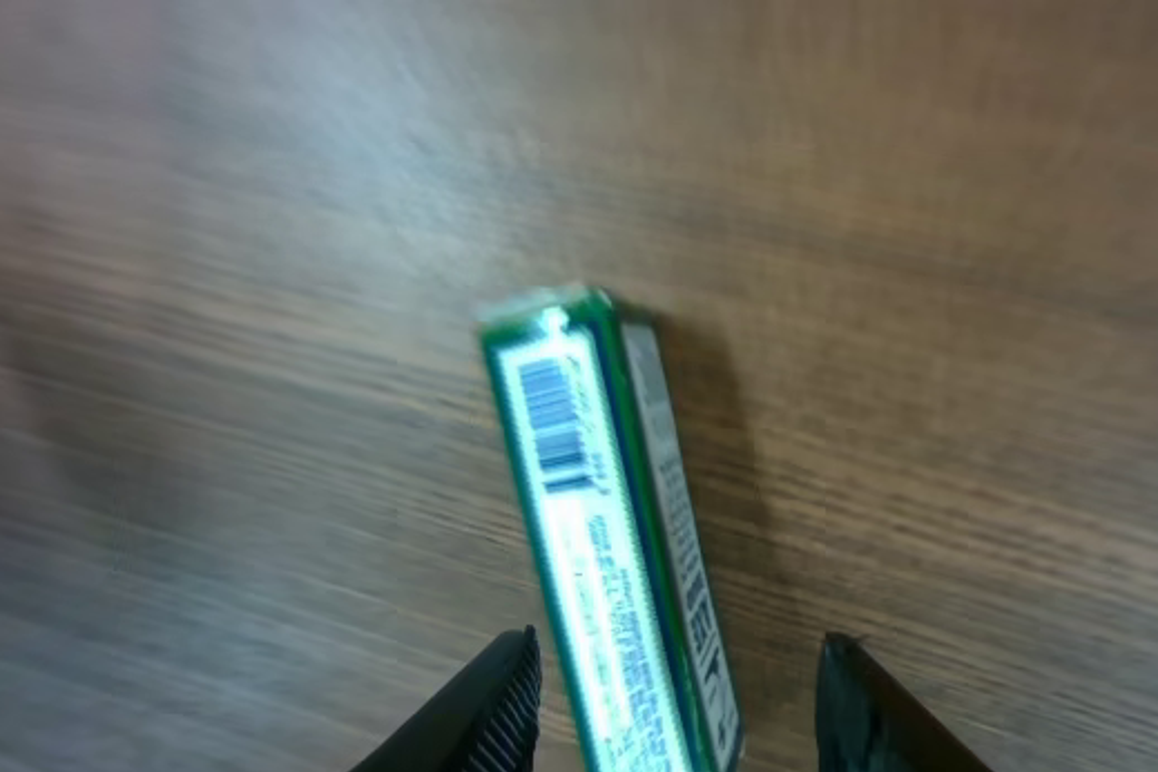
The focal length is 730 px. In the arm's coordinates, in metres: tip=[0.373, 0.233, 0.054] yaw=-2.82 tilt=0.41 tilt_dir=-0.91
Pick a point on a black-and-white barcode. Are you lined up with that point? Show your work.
Black-and-white barcode: at (552, 400)
Spot straight below the gripper: (709, 569)
Gap right in the image ≈ -0.026 m
Gap up in the image ≈ 0.034 m
Image right, in the arm's axes = (cos(yaw), sin(yaw)) = (cos(-2.82), sin(-2.82)) = (-0.949, -0.316)
Image up, in the arm's axes = (-sin(yaw), cos(yaw)) = (0.316, -0.949)
Move = gap right × image right + gap up × image up = -0.026 × (-0.949, -0.316) + 0.034 × (0.316, -0.949) = (0.035, -0.024) m
Target = tip + move = (0.373, 0.233) + (0.035, -0.024) = (0.408, 0.209) m
Length of the move = √(0.035² + (-0.024)²) = 0.042 m
Lined up (within 0.02 m)? 0.042 ≥ 0.02, so no
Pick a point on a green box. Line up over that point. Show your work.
Green box: at (572, 344)
Spot straight below the gripper: (709, 569)
Gap right in the image ≈ -0.022 m
Gap up in the image ≈ 0.043 m
Image right, in the arm's axes = (cos(yaw), sin(yaw)) = (cos(-2.82), sin(-2.82)) = (-0.949, -0.316)
Image up, in the arm's axes = (-sin(yaw), cos(yaw)) = (0.316, -0.949)
Move = gap right × image right + gap up × image up = -0.022 × (-0.949, -0.316) + 0.043 × (0.316, -0.949) = (0.034, -0.034) m
Target = tip + move = (0.373, 0.233) + (0.034, -0.034) = (0.407, 0.199) m
Length of the move = √(0.034² + (-0.034)²) = 0.048 m
Lined up to begin with (within 0.02 m)? 0.048 ≥ 0.02, so no
